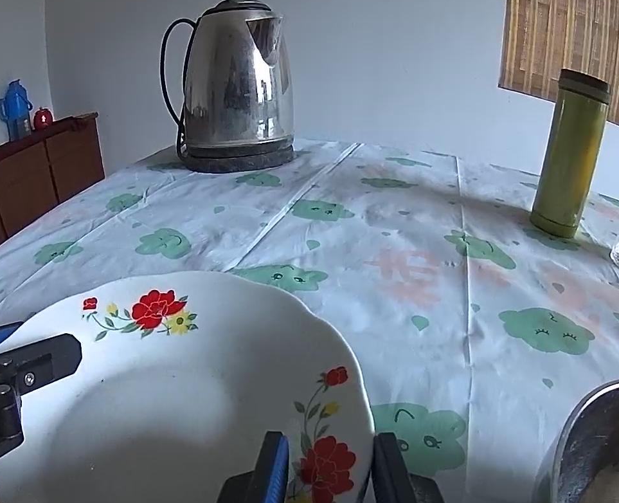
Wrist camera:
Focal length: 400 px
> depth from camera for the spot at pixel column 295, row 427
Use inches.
About 5.3 in from the camera.
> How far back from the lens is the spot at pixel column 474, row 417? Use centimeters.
Close to 16.5 cm.
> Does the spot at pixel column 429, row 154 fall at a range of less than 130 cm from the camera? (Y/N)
Y
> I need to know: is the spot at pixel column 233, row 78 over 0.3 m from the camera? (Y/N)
Y
